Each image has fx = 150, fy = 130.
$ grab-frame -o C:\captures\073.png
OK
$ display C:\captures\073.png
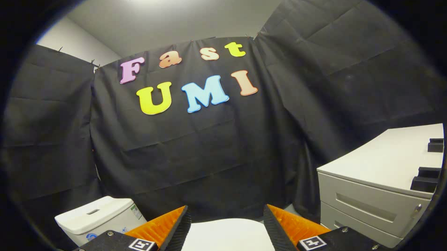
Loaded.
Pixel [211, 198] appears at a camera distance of 1.04 m.
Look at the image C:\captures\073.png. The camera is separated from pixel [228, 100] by 1.30 m.
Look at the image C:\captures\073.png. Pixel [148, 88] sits 1.27 m from the camera.
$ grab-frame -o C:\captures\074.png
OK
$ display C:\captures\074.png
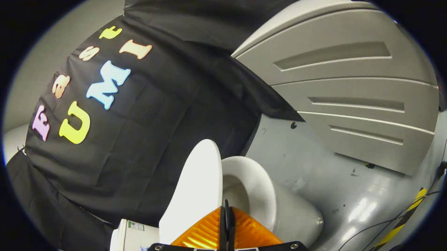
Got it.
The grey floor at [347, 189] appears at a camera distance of 0.39 m.
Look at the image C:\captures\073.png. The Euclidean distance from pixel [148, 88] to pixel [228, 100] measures 0.75 m.
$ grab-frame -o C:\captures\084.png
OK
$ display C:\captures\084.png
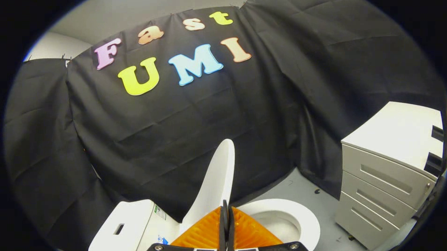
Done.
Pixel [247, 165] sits 1.14 m from the camera.
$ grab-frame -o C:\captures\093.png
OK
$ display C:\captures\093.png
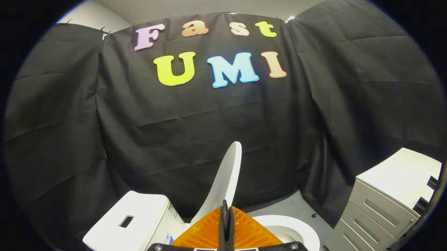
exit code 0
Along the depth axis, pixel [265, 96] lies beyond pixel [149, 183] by 0.20 m.
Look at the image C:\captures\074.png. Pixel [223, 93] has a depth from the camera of 1.21 m.
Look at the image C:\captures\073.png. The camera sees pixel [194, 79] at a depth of 1.34 m.
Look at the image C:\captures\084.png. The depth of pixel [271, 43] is 1.10 m.
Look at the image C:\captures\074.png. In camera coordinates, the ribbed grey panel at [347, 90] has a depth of 0.19 m.
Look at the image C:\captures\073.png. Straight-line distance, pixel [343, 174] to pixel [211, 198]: 1.00 m.
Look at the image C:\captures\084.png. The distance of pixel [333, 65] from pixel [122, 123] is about 1.52 m.
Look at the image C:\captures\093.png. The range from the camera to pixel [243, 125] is 1.13 m.
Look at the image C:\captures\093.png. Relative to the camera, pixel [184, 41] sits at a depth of 1.09 m.
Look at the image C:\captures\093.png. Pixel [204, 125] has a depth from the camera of 1.09 m.
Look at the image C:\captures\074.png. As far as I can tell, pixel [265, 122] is 1.11 m from the camera.
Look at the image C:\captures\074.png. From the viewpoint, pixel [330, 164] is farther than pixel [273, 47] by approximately 0.30 m.
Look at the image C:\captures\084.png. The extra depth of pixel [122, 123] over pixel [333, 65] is 0.22 m.
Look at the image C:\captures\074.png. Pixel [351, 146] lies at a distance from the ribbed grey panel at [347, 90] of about 0.27 m.
